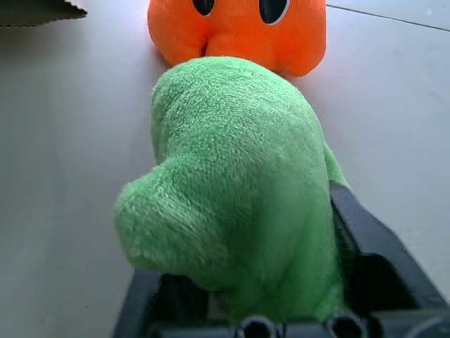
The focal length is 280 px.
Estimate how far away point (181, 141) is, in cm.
6.2
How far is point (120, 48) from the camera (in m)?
0.161
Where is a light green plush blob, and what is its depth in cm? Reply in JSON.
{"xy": [230, 214], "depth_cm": 5.5}
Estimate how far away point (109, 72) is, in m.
0.151
